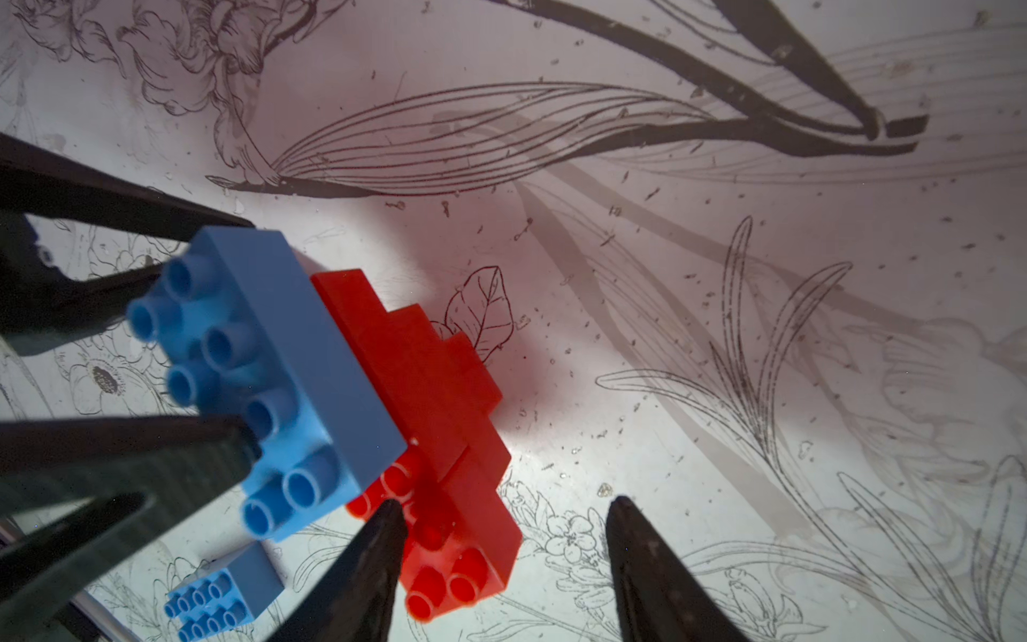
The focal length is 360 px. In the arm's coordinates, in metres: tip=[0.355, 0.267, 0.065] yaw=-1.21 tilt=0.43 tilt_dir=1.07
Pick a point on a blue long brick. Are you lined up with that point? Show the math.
Blue long brick: pixel (311, 355)
Going straight down, the gripper lands at: (546, 428)
Error right in the picture ≈ -0.043 m
Error up in the picture ≈ 0.043 m
Picture right, in the arm's axes = (cos(yaw), sin(yaw)) = (cos(-1.21), sin(-1.21)) = (0.353, -0.936)
Picture up, in the arm's axes = (-sin(yaw), cos(yaw)) = (0.936, 0.353)
Move = error right × picture right + error up × picture up = -0.043 × (0.353, -0.936) + 0.043 × (0.936, 0.353) = (0.025, 0.055) m
Goal = tip + move = (0.355, 0.267) + (0.025, 0.055) = (0.380, 0.322) m
Length of the move = √(0.025² + 0.055²) = 0.060 m
Lined up (within 0.02 m)? 0.060 ≥ 0.02, so no
